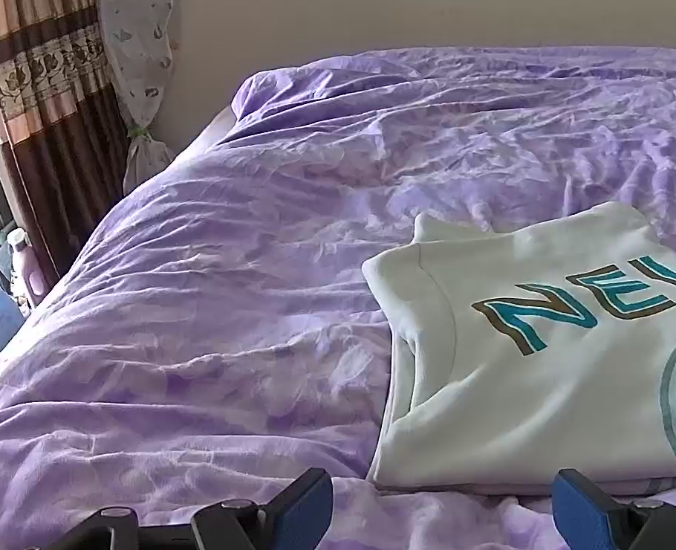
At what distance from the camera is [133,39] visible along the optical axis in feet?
5.976

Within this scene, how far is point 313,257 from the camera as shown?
1.752 ft

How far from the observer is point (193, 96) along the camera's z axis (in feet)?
6.976

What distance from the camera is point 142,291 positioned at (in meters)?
0.458

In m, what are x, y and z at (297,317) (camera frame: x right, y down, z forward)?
(-0.032, 0.033, 0.440)

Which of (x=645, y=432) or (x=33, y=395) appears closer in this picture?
(x=645, y=432)

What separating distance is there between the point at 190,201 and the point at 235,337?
254 millimetres

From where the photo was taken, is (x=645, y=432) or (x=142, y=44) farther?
(x=142, y=44)

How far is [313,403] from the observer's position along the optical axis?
34.1 centimetres

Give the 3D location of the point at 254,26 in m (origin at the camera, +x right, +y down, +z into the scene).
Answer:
(-0.350, -0.954, 1.964)

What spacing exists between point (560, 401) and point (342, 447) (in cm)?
12.8

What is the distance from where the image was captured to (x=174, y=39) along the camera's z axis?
198.5cm

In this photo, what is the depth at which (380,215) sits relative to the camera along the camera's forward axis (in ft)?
1.933

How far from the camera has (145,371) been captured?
1.179ft

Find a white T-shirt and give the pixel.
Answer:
(551, 371)

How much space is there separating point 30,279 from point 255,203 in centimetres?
139.9

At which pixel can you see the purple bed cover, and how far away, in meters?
(217, 312), 0.450 meters

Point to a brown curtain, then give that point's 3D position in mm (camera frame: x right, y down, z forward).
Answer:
(39, 37), at (-927, -731, 1386)

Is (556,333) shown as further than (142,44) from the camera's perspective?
No

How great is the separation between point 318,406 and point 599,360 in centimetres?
17.8
